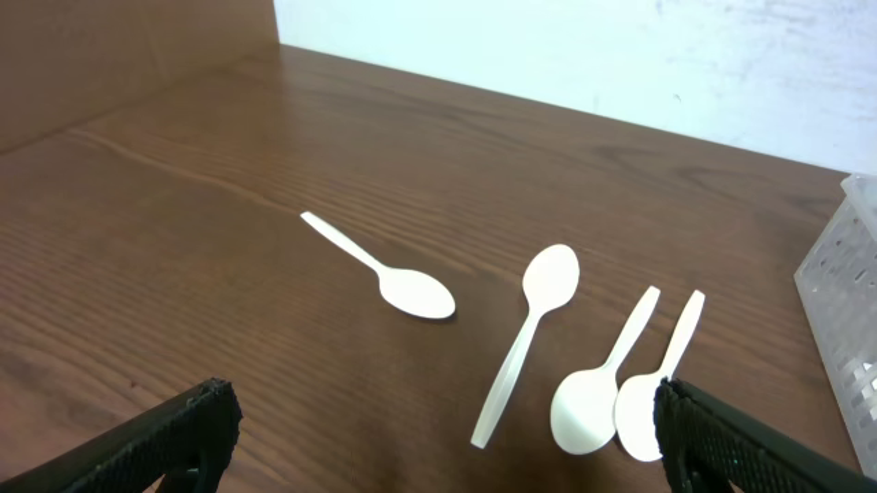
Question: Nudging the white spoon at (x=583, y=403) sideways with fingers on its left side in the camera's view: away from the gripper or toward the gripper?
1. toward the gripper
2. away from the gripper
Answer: 2.

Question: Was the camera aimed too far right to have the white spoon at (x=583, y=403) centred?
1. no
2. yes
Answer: 1.

